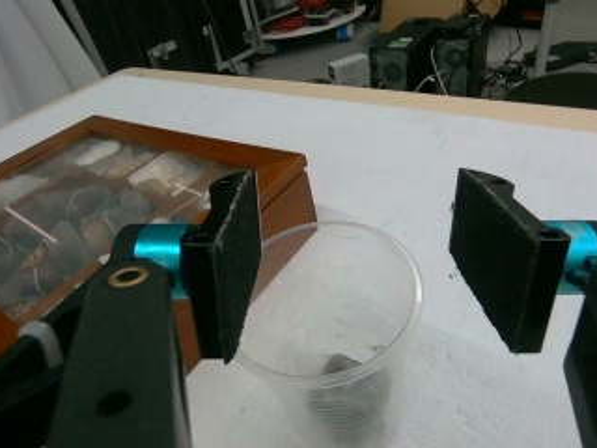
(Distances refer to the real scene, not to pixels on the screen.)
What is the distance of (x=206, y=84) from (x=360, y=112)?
0.886ft

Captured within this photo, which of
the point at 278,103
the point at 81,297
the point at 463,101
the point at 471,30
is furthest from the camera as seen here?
the point at 471,30

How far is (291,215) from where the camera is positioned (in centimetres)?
27.4

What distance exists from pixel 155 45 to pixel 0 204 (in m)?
1.95

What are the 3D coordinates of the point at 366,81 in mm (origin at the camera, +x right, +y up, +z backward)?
(349, 727, -2043)

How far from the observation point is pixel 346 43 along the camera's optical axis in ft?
8.57

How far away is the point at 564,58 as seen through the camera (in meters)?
1.82

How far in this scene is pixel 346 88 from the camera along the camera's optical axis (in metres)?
0.53

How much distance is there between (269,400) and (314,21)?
9.163 feet

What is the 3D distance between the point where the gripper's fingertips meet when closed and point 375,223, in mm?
191

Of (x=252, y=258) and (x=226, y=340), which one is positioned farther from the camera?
(x=252, y=258)

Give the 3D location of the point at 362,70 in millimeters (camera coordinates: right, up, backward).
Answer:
(325, 772, -2013)

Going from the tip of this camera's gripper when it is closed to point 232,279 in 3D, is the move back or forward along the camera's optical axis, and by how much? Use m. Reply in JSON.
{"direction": "back", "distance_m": 0.022}

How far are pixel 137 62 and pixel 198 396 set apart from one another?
2.07 metres

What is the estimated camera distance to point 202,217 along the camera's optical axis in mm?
256

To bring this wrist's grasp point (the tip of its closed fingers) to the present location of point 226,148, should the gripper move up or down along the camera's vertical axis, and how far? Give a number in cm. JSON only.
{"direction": "up", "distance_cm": 6.2}

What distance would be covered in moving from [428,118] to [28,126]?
55.4 centimetres

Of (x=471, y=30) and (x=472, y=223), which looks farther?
(x=471, y=30)

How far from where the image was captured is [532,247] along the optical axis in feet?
0.24

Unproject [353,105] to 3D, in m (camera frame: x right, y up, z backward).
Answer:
(0.063, 0.134, -0.456)

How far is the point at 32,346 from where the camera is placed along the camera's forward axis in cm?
7.1

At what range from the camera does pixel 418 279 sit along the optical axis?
0.440 feet

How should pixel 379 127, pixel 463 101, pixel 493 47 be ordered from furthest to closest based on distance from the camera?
pixel 493 47 > pixel 463 101 > pixel 379 127

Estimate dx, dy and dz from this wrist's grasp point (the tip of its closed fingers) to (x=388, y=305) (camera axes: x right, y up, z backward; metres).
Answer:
(0.022, -0.027, -0.055)

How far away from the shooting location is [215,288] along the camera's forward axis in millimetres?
80

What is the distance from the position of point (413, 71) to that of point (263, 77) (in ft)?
3.82
